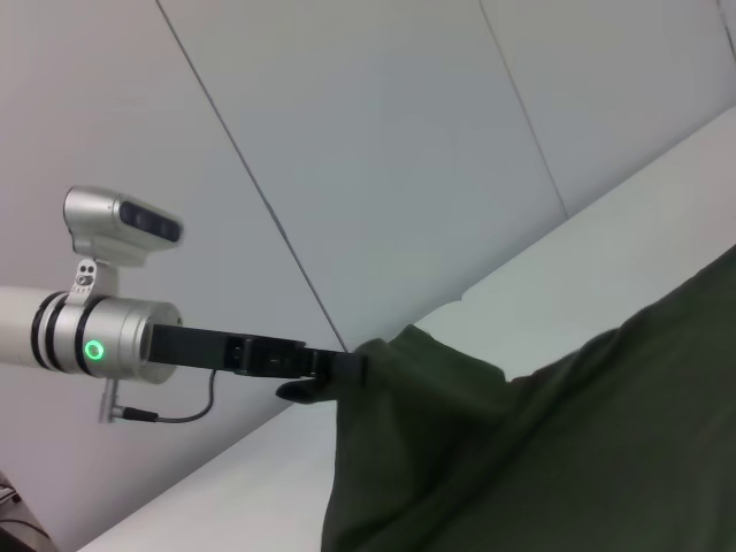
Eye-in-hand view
Which of pixel [330, 102] and the raised cloth @ [552, 461] is the camera farther from?
Pixel [330, 102]
Which of pixel [322, 407] and pixel [489, 219] is the camera farther from?
Pixel [489, 219]
Which of pixel [550, 77] and pixel [689, 229] is the camera farther from?
Pixel [550, 77]
From this vantage point, how far off is pixel [78, 382]?
76.6 centimeters
Can you tell how far pixel [324, 269] is from the camera?
86.7 centimeters
